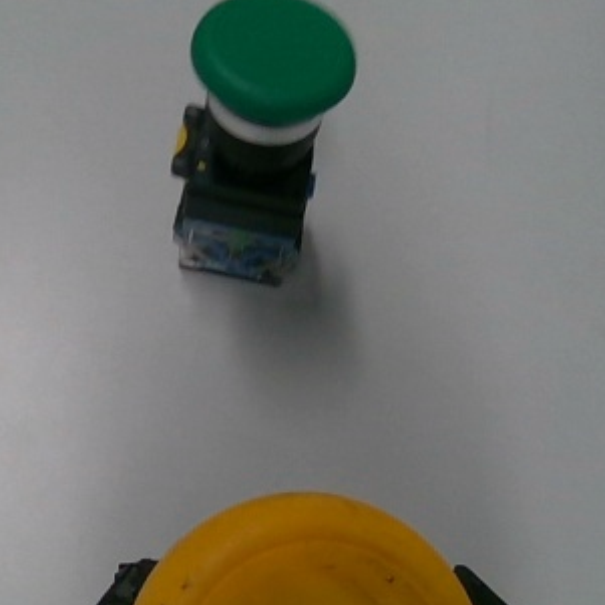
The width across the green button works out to 3cm.
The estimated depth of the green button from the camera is 17cm.
